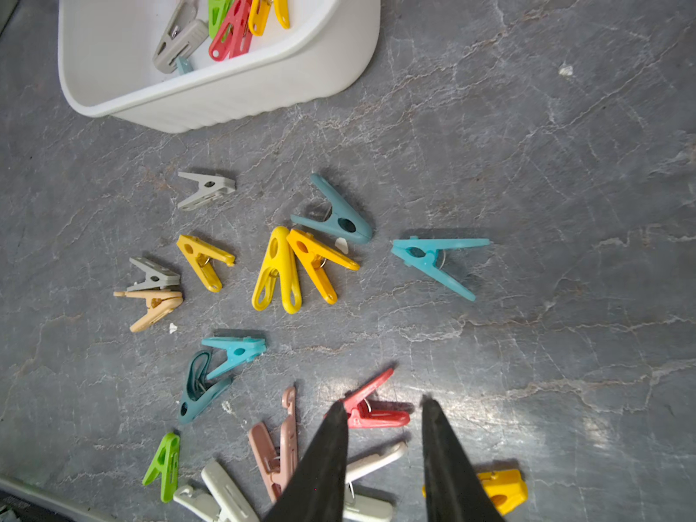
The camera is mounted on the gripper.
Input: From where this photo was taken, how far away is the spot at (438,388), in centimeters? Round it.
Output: Estimated at 18 cm.
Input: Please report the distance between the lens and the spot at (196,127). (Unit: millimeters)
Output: 255 mm from the camera.
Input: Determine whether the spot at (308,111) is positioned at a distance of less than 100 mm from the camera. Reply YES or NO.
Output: NO
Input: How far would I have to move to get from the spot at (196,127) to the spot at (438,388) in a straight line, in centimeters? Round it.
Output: I'd say 26 cm.
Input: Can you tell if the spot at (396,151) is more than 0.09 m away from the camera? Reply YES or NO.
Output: YES
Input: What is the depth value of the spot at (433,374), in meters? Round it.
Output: About 0.18 m.
